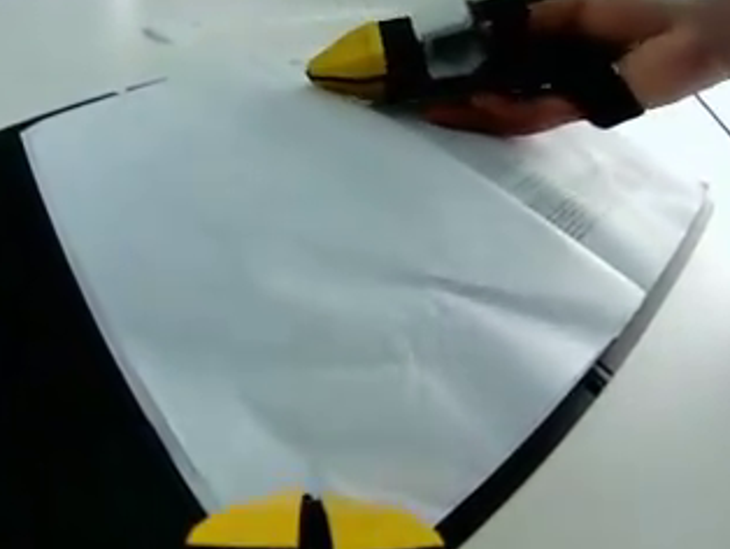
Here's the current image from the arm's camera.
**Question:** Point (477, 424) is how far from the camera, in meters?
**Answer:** 0.15 meters

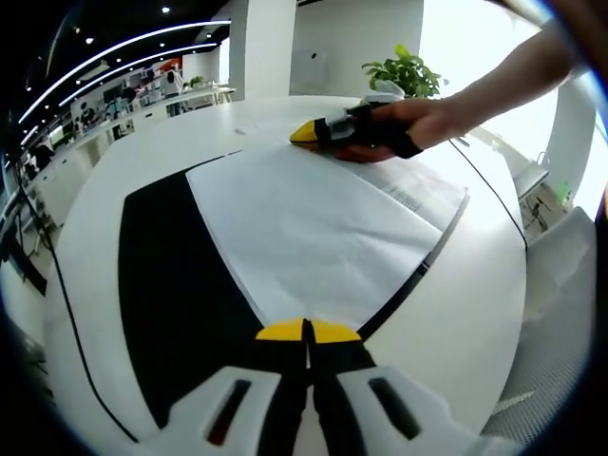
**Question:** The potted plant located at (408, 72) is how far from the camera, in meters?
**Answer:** 0.59 meters

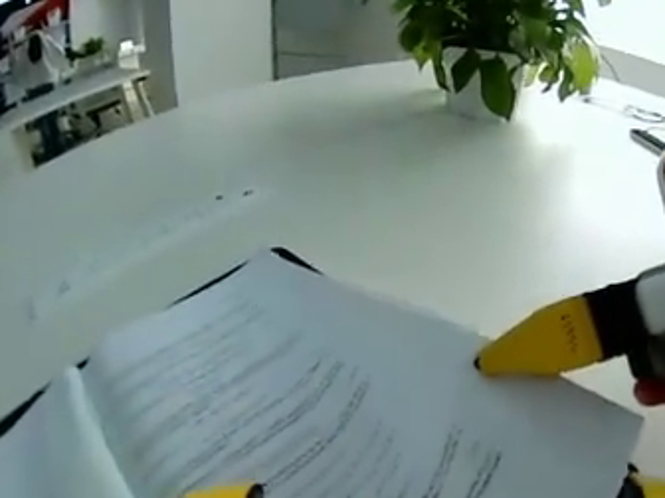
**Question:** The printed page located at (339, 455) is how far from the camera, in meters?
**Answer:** 0.19 meters

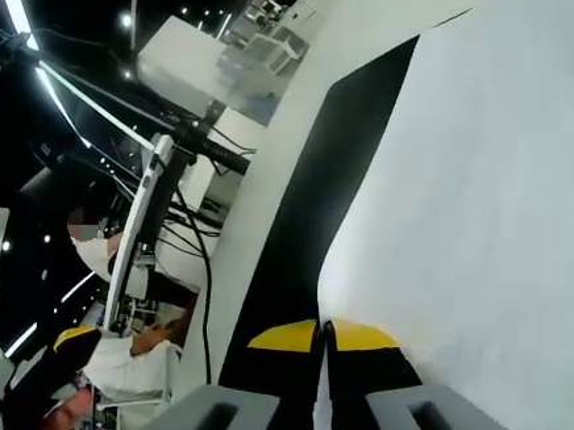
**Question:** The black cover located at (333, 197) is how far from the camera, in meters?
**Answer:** 0.17 meters

